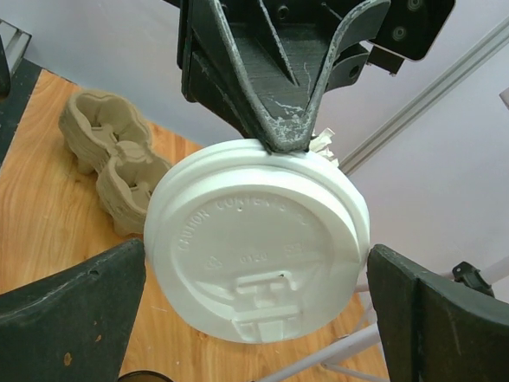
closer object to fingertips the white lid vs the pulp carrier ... white lid
